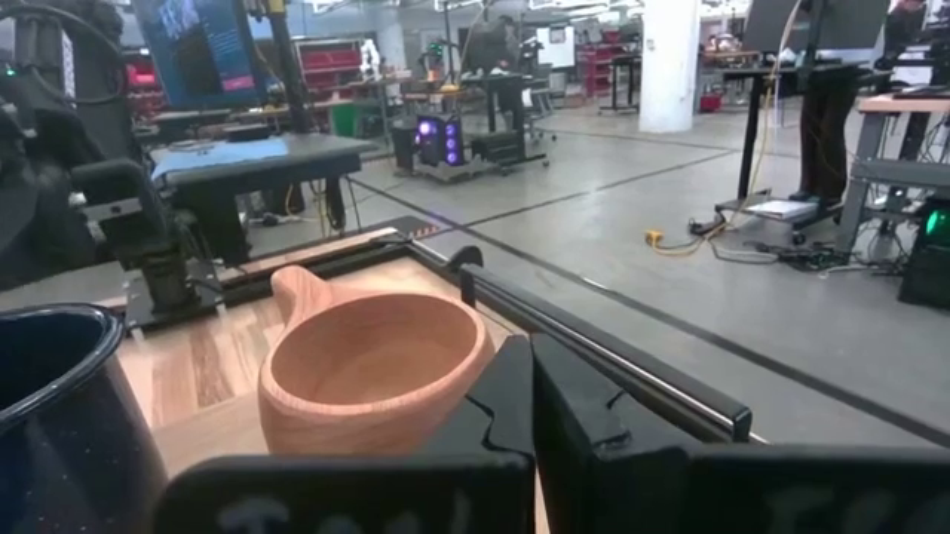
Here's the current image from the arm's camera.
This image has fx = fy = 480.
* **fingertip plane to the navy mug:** 19 millimeters
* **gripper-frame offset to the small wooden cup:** 55 millimeters left / 61 millimeters down / 100 millimeters forward
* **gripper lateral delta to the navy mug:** 132 millimeters left
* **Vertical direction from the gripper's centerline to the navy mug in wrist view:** Down
